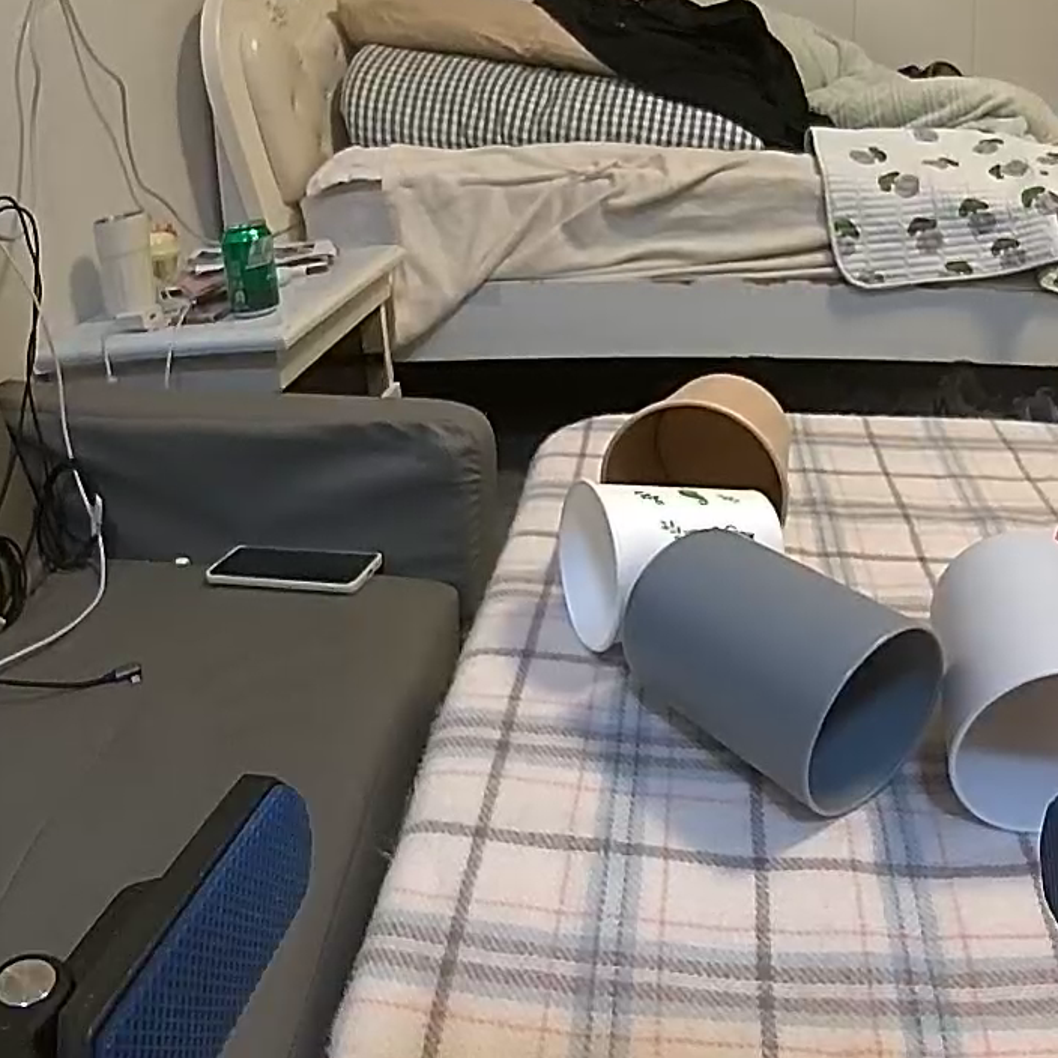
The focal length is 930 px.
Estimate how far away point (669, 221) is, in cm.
146.8
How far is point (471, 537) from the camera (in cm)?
83.7
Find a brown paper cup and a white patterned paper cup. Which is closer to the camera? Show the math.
Brown paper cup: at (701, 438), depth ≈ 43.6 cm
White patterned paper cup: at (648, 553), depth ≈ 36.1 cm
Comparison: 36.1 < 43.6
Closer: white patterned paper cup
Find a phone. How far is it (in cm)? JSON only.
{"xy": [292, 564], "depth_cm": 82.5}
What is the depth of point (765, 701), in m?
0.290
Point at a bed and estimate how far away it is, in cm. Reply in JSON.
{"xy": [780, 220], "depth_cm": 146.9}
